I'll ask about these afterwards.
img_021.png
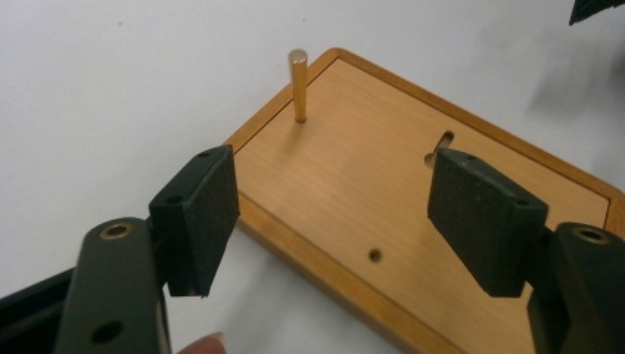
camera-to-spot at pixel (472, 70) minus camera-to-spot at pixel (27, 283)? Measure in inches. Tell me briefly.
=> About 3.5 inches further away.
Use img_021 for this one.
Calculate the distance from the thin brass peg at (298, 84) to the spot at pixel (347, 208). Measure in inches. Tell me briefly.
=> Roughly 2.3 inches.
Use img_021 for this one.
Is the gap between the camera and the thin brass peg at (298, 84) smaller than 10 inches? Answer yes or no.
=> Yes
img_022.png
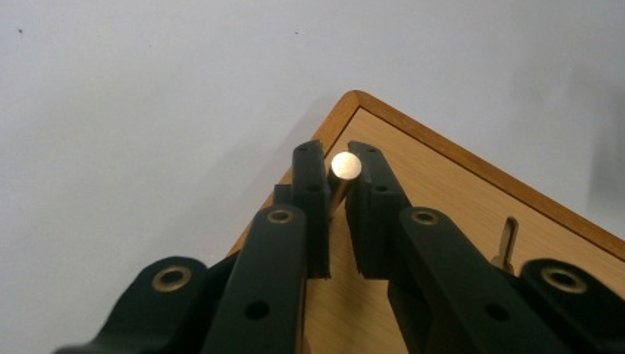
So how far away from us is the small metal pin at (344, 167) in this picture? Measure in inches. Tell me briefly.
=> Estimated at 3.8 inches.
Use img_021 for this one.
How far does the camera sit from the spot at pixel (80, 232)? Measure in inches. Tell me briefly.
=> Close to 5.8 inches.
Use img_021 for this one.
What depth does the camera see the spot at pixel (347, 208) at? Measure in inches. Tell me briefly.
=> That's 5.3 inches.
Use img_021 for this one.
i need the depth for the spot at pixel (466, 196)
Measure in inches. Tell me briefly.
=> It's about 3.4 inches away.
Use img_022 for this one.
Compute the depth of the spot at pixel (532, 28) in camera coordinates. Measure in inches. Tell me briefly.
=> Its depth is about 9.1 inches.
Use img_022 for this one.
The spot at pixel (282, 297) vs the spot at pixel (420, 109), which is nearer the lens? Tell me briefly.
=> I'd say the spot at pixel (282, 297).
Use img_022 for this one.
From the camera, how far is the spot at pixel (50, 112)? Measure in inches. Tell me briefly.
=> Approximately 5.2 inches.
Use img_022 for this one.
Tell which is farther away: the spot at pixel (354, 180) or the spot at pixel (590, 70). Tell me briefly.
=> The spot at pixel (590, 70) is the farther one.
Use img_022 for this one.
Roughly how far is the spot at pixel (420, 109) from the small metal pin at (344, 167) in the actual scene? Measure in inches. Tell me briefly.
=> It comes to 3.8 inches.
